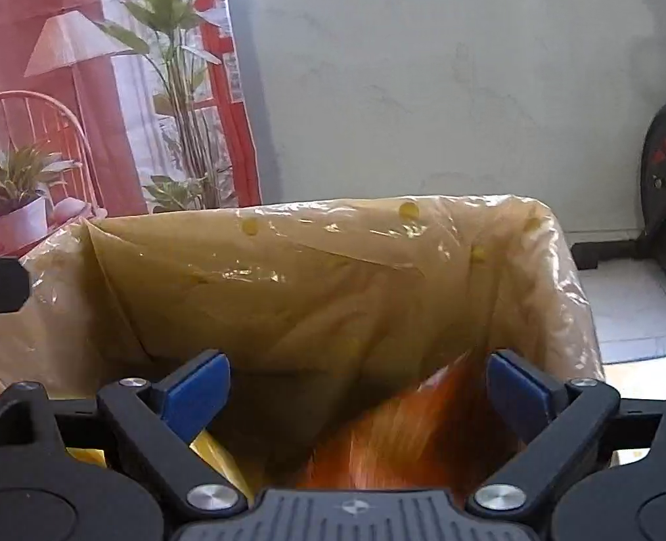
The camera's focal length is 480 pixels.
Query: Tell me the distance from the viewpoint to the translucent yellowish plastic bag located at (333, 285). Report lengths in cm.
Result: 26.6 centimetres
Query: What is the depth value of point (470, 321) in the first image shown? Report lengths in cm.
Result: 24.1 centimetres
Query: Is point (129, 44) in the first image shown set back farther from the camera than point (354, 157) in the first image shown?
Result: no
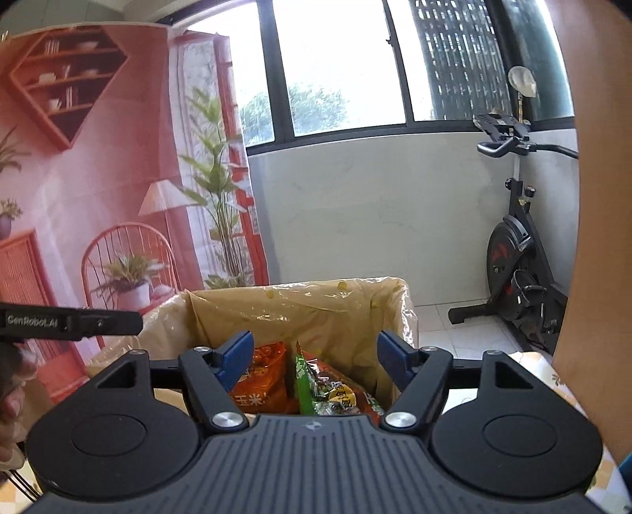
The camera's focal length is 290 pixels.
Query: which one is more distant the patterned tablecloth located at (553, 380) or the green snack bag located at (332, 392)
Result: the patterned tablecloth
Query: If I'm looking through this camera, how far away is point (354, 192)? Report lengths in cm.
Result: 156.2 centimetres
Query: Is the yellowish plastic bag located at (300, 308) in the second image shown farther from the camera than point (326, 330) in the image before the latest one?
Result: yes
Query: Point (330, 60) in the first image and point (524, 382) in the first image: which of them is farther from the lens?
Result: point (330, 60) in the first image
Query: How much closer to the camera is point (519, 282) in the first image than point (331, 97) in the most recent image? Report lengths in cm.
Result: 135.2 centimetres
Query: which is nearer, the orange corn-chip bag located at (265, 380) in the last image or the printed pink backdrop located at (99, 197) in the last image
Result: the orange corn-chip bag
